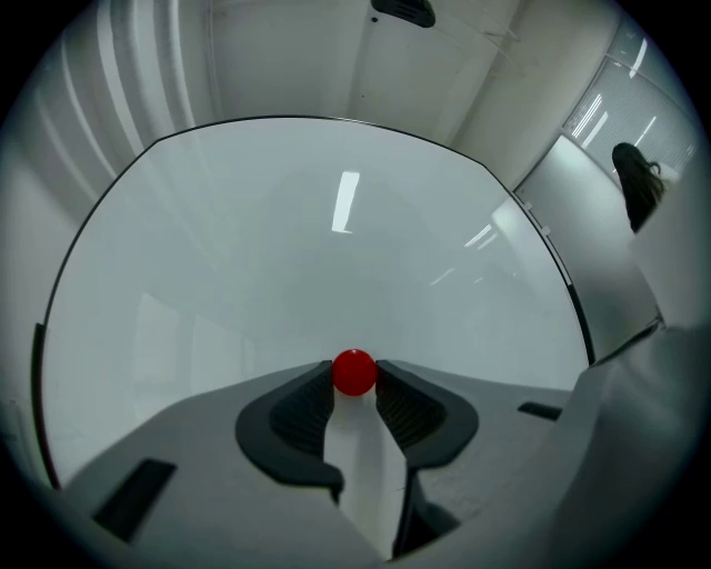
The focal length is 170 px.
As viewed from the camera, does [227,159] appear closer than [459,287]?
No

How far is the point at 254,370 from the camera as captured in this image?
3.93 inches

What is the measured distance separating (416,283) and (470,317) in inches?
2.81

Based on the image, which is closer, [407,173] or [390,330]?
[390,330]

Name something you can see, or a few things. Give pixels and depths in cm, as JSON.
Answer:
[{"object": "red magnet", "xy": [356, 369], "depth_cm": 10.1}]

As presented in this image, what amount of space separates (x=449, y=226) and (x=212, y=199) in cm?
31.8

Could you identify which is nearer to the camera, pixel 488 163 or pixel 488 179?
pixel 488 179

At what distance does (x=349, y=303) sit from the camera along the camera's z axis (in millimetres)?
136

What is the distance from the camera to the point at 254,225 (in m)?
0.152

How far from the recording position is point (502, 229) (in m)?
0.263

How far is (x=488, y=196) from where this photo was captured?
1.069 feet

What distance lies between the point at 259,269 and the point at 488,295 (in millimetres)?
251

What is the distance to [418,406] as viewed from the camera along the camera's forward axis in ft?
0.199

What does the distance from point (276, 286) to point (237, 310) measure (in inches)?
1.45

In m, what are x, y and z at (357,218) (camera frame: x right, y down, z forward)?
(0.003, -0.073, 0.182)

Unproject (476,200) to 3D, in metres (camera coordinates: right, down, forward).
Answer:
(0.257, -0.174, 0.287)

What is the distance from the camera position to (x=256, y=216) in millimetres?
158

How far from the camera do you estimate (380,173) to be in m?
0.241
